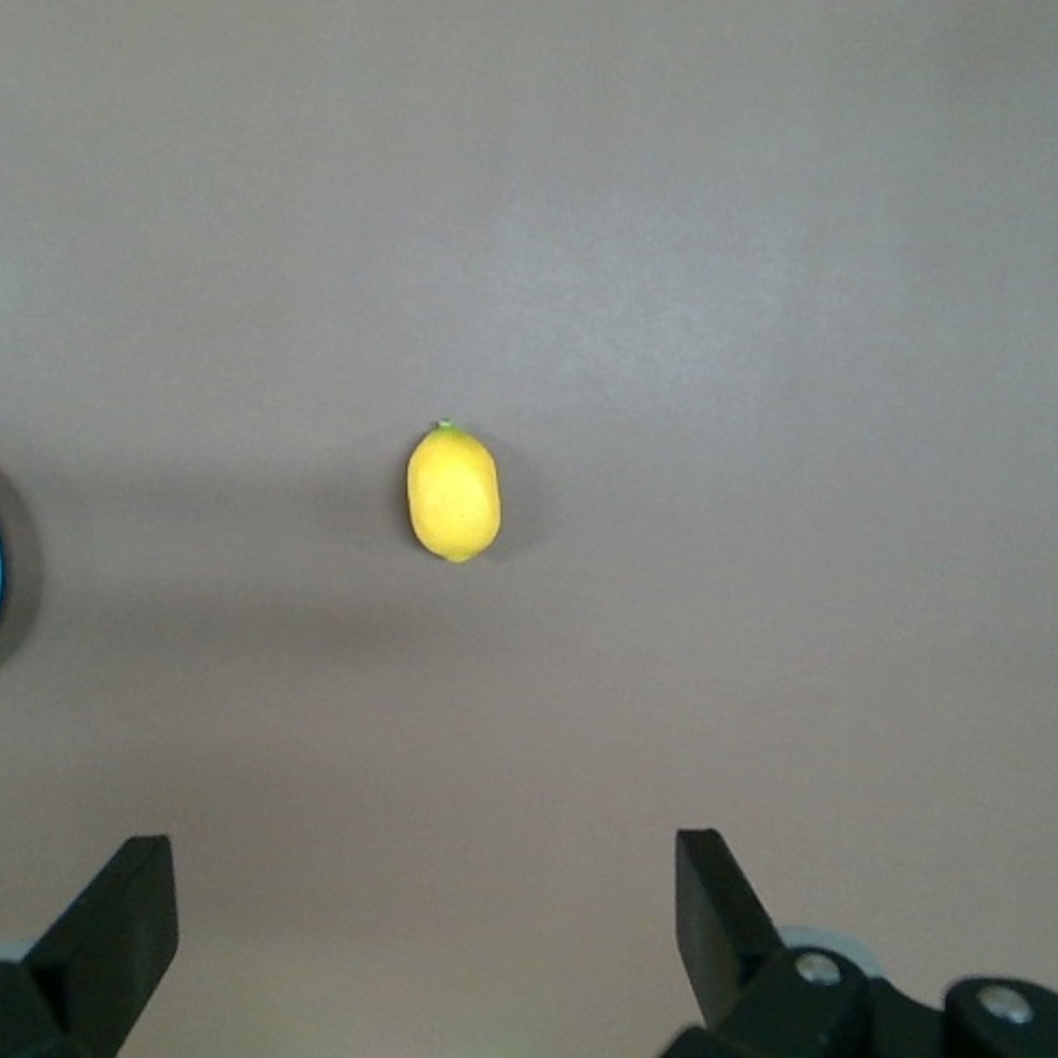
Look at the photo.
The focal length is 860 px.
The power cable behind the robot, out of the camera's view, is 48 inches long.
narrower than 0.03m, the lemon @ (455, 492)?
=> no
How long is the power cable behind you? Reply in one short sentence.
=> The power cable is 48 inches long.
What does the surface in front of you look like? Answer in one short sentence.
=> It is a plain, smooth, greyish surface.
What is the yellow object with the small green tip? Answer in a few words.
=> A lemon, possibly a fake one.
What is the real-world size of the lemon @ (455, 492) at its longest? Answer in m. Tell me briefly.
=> It's about 0.090m long.
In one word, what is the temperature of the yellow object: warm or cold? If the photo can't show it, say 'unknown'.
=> Unknown
